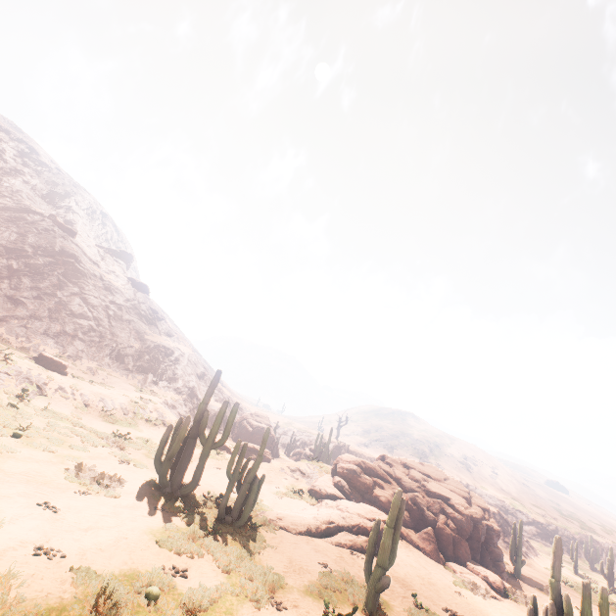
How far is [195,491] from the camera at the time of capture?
15399 mm

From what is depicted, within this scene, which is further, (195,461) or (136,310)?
(136,310)

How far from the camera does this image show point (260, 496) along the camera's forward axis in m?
18.6

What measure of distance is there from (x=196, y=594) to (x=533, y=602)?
10.2 metres

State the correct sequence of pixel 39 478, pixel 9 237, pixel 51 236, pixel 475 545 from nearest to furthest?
pixel 39 478 < pixel 475 545 < pixel 9 237 < pixel 51 236

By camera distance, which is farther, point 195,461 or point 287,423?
point 287,423

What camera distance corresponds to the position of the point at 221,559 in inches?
372

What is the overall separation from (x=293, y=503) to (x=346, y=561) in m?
6.83

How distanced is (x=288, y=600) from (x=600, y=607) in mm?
8847

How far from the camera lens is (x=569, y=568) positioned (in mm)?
36318

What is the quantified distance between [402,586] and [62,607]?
12443mm

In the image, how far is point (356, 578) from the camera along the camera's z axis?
38.7 ft

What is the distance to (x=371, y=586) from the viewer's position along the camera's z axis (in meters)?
9.81

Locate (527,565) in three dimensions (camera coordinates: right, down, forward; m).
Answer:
(19.46, 22.87, 27.99)

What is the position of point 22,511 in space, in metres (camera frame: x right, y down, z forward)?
(-7.38, 5.26, 8.11)

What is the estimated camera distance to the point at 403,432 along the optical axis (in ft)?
252

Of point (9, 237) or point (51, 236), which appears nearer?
point (9, 237)

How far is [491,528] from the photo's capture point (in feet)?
68.5

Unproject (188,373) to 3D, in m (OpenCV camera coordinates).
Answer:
(-17.46, 9.63, 45.85)

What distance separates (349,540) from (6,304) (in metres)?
39.8

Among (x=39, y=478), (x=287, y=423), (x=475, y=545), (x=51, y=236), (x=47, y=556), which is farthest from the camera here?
(x=287, y=423)

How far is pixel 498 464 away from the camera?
251 feet

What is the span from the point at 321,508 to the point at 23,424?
16.0 m
